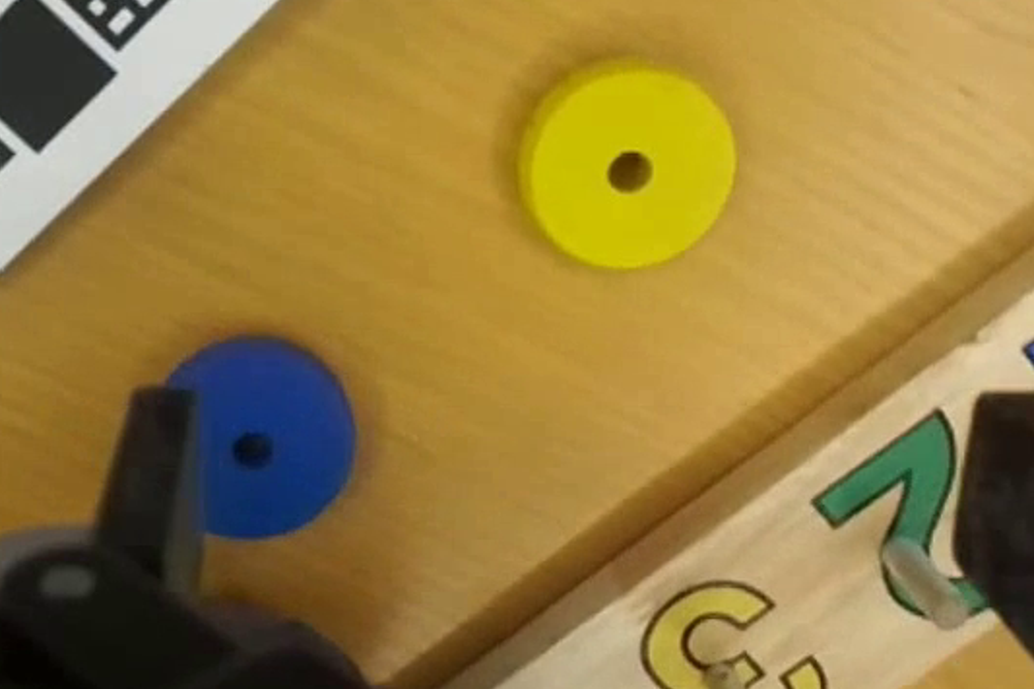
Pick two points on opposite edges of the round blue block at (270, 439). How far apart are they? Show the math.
True size ≈ 3.9 cm
Endpoints: (245, 335), (293, 533)
Size in the image = sqrt((293 - 245)^2 + (533 - 335)^2) = 204 px
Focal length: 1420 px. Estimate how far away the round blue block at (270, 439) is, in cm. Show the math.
Distance = focal length * true size / size in the image = 1420 * 3.9 / 204 = 27.1 cm
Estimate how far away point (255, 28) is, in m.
0.242
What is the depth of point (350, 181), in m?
0.251
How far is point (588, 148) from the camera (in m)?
0.239
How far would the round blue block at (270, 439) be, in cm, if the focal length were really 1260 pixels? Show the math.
Distance = focal length * true size / size in the image = 1260 * 3.9 / 204 = 24.1 cm
